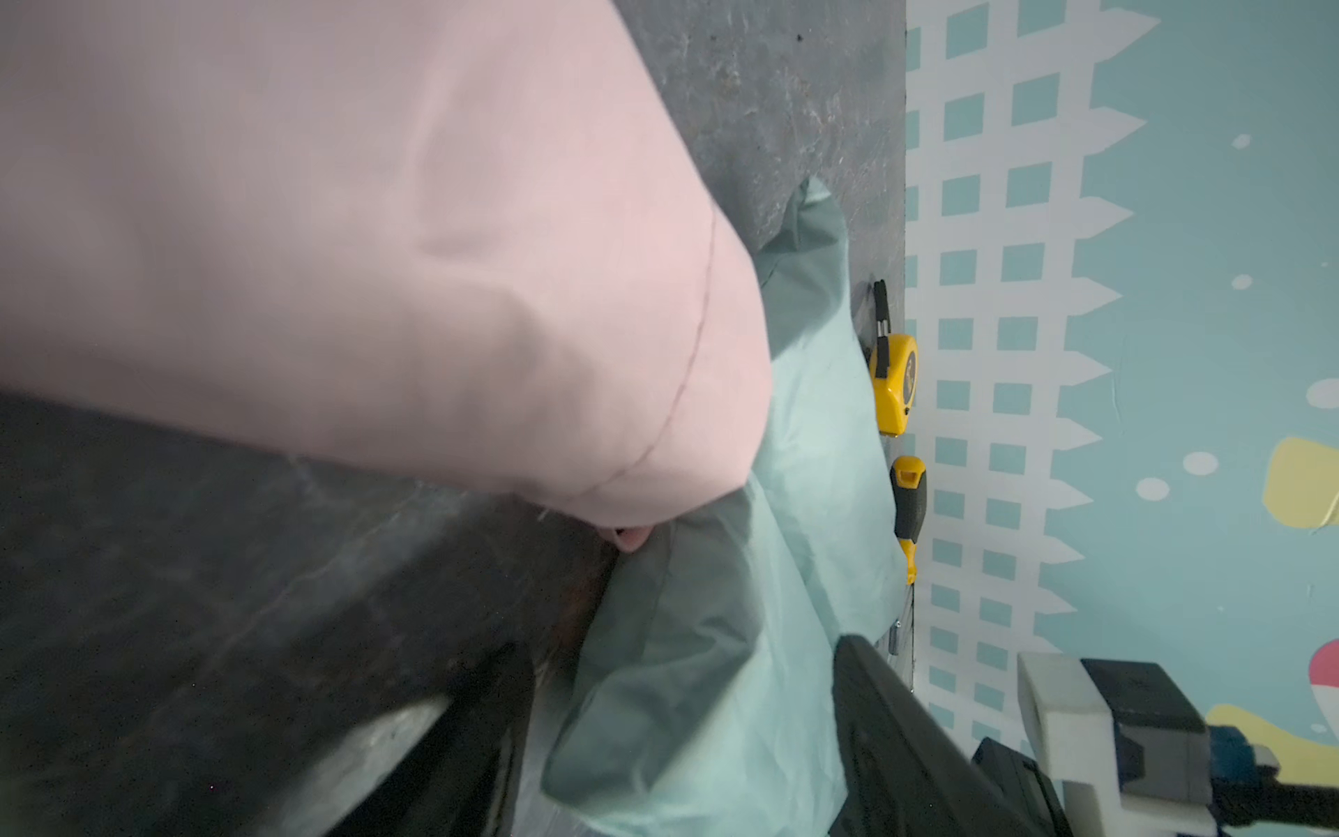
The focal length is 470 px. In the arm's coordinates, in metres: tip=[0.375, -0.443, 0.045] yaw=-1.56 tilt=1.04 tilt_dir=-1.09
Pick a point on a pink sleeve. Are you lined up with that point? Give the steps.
Pink sleeve: at (369, 236)
Going straight down, the gripper lands at: (608, 643)
Offset right in the image ≈ -0.060 m
Offset up in the image ≈ 0.067 m
Image right, in the arm's axes = (cos(yaw), sin(yaw)) = (cos(-1.56), sin(-1.56)) = (0.011, -1.000)
Image up, in the arm's axes = (-sin(yaw), cos(yaw)) = (1.000, 0.011)
Move = offset right × image right + offset up × image up = -0.060 × (0.011, -1.000) + 0.067 × (1.000, 0.011) = (0.066, 0.061) m
Target = tip + move = (0.375, -0.443) + (0.066, 0.061) = (0.441, -0.382) m
Length of the move = √(0.066² + 0.061²) = 0.090 m
Lined up (within 0.02 m)? 0.090 ≥ 0.02, so no
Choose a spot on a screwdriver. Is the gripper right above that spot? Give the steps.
Screwdriver: at (909, 469)
Going straight down, the gripper lands at: (608, 643)
Offset right in the image ≈ 0.355 m
Offset up in the image ≈ -0.018 m, ignoring height (the point only appears above the landing spot because of the viewpoint)
Image right, in the arm's axes = (cos(yaw), sin(yaw)) = (cos(-1.56), sin(-1.56)) = (0.011, -1.000)
Image up, in the arm's axes = (-sin(yaw), cos(yaw)) = (1.000, 0.011)
Move = offset right × image right + offset up × image up = 0.355 × (0.011, -1.000) + (-0.018) × (1.000, 0.011) = (-0.014, -0.355) m
Target = tip + move = (0.375, -0.443) + (-0.014, -0.355) = (0.361, -0.798) m
Length of the move = √((-0.014)² + (-0.355)²) = 0.355 m
Lined up (within 0.02 m)? 0.355 ≥ 0.02, so no
